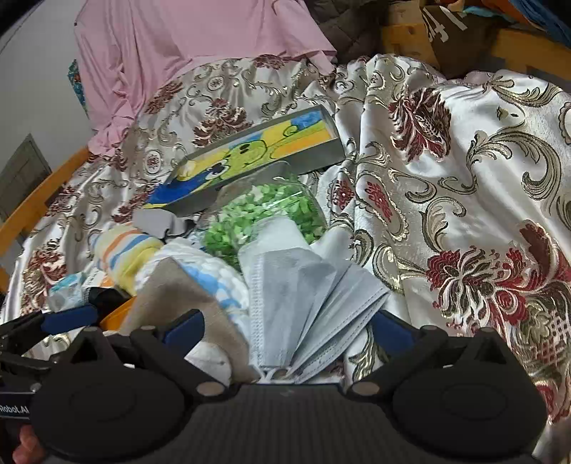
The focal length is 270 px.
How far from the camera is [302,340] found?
0.164 meters

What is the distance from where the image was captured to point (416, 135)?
0.300 m

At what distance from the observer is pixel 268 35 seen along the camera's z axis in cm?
80.6

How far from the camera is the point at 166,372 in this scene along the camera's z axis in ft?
0.201

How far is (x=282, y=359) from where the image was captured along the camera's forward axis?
162 mm

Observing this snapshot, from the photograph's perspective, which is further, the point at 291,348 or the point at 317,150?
the point at 317,150

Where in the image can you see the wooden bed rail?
(39, 192)

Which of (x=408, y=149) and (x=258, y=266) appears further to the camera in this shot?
(x=408, y=149)

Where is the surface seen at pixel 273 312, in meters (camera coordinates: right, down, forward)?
(-0.010, 0.043, 0.176)

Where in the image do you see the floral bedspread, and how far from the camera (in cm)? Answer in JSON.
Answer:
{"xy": [464, 171], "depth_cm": 24.0}

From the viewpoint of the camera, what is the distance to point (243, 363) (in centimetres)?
17.3

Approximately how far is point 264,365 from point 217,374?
3.5 centimetres

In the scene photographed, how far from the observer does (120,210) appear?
20.22 inches

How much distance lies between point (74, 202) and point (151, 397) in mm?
621

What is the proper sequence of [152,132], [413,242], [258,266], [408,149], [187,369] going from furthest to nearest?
[152,132]
[408,149]
[413,242]
[258,266]
[187,369]

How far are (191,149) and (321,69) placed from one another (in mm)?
441

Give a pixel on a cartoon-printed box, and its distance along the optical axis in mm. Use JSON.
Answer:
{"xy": [249, 153], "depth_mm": 518}

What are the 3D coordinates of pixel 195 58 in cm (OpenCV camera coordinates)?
(-33.5, -67.5, 72.3)

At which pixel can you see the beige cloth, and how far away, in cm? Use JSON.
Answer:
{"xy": [178, 292], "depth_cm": 17.0}

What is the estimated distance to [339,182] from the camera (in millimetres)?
307

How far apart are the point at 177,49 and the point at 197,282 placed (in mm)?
1129
